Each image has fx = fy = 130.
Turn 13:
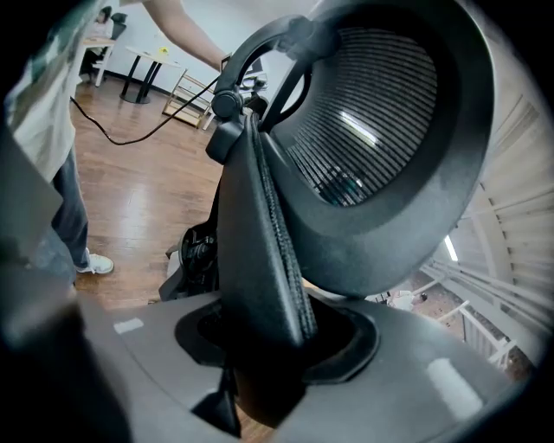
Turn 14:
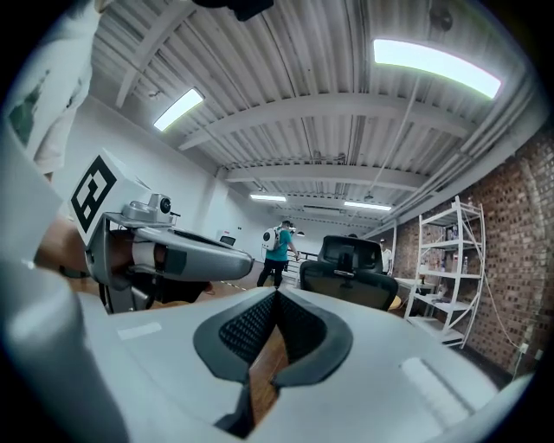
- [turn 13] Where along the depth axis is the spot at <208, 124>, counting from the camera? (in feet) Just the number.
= 6.2
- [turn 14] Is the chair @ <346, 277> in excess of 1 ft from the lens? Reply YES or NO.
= YES
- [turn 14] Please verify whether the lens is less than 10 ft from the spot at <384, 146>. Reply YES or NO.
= YES
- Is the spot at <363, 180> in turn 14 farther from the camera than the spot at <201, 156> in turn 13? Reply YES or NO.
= YES
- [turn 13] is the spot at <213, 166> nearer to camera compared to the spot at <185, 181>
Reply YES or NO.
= NO
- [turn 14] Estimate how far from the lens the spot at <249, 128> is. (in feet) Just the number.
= 7.0
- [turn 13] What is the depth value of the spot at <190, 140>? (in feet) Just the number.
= 5.1
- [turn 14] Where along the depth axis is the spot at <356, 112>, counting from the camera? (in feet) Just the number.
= 3.7
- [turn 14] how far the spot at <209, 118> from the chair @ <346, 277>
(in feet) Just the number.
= 10.0
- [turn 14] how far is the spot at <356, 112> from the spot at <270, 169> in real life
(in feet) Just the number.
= 7.7
